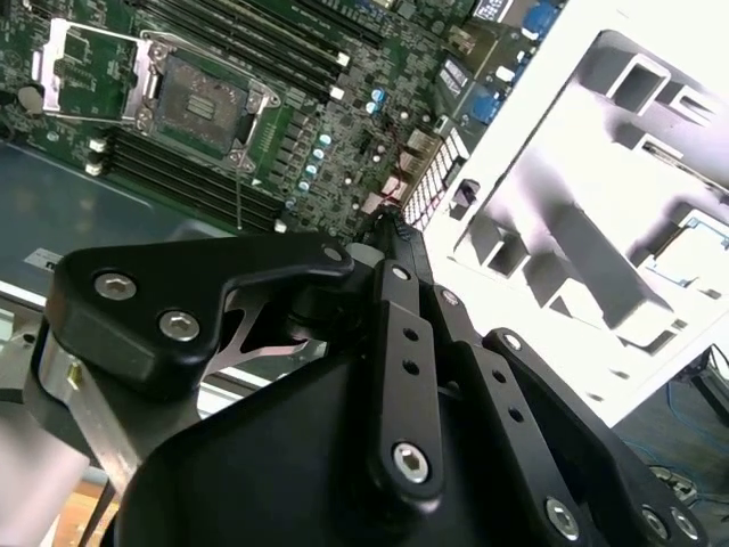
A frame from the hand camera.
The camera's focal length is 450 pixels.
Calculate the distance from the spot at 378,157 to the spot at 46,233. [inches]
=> approximately 9.0 inches
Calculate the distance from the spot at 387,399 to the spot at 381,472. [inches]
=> approximately 0.6 inches
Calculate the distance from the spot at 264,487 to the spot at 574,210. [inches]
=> approximately 14.7 inches
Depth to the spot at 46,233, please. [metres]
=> approximately 0.288 metres
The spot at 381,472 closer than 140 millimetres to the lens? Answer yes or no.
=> yes
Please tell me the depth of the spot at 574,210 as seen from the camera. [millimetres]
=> approximately 372 millimetres
